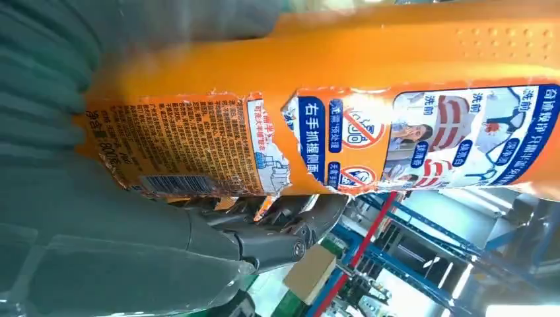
Question: If I'm looking through this camera, how far away is point (293, 275)? Measure in inches.
Answer: ~46.0 inches

